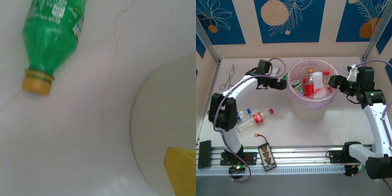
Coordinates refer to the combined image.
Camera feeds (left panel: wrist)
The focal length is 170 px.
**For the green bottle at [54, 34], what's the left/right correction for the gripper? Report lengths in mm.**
Left: 26 mm

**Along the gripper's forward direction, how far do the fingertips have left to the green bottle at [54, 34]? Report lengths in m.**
0.101 m

